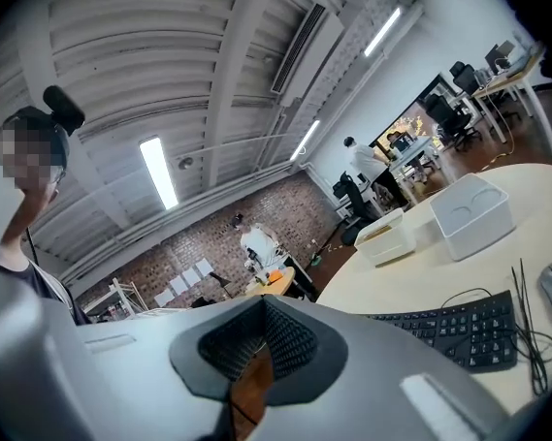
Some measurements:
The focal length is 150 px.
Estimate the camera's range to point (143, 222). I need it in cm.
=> About 181.8cm from the camera.
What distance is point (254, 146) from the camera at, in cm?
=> Around 303.8cm.
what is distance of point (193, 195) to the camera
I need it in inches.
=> 112.8in from the camera.
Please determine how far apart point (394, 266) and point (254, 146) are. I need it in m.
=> Close to 3.283m.
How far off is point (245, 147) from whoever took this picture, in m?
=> 2.881m.
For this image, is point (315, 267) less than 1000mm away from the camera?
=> No.
